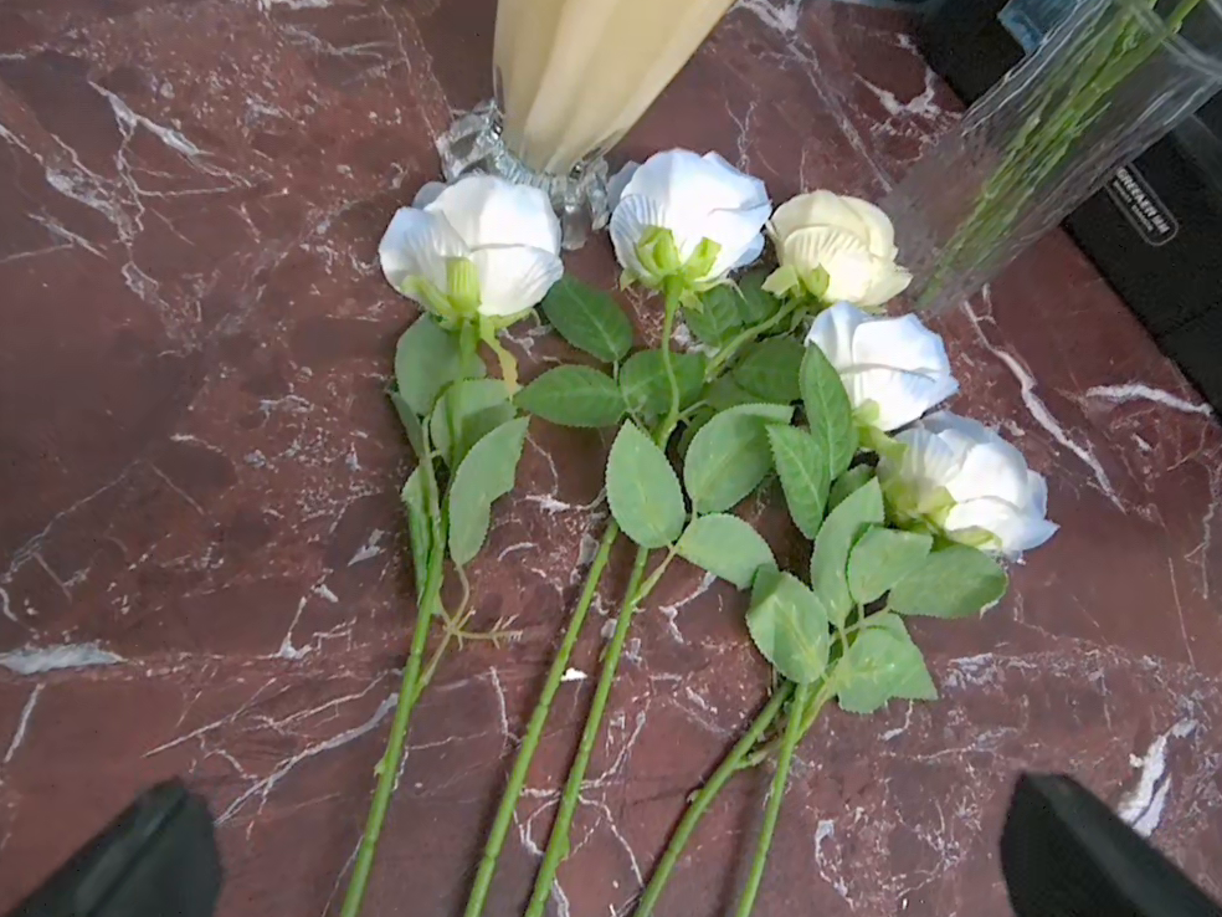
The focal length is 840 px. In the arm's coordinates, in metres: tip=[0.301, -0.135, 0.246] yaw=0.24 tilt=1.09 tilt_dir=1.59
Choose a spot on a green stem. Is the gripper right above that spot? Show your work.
Green stem: pixel (748, 742)
Spot straight below the gripper: (333, 884)
Offset right in the image ≈ 0.157 m
Offset up in the image ≈ 0.049 m
Image right, in the arm's axes = (cos(yaw), sin(yaw)) = (cos(0.24), sin(0.24)) = (0.971, 0.238)
Image up, in the arm's axes = (-sin(yaw), cos(yaw)) = (-0.238, 0.971)
Move = offset right × image right + offset up × image up = 0.157 × (0.971, 0.238) + 0.049 × (-0.238, 0.971) = (0.141, 0.085) m
Target = tip + move = (0.301, -0.135) + (0.141, 0.085) = (0.442, -0.050) m
Length of the move = √(0.141² + 0.085²) = 0.165 m
Lined up (within 0.02 m)? 0.165 ≥ 0.02, so no
